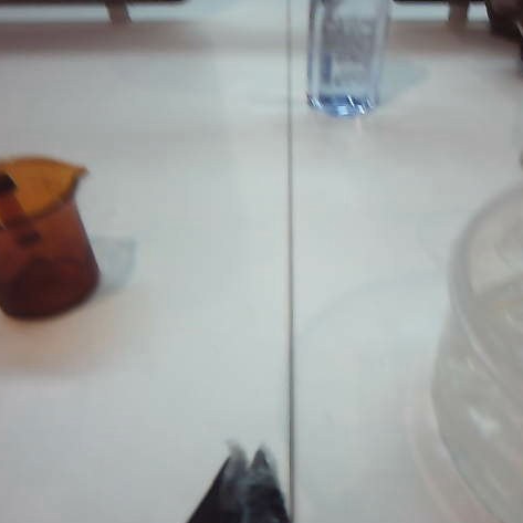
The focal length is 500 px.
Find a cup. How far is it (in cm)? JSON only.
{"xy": [19, 233], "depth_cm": 21.0}
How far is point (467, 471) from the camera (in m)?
0.19
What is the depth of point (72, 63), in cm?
49.2
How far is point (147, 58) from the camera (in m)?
0.50
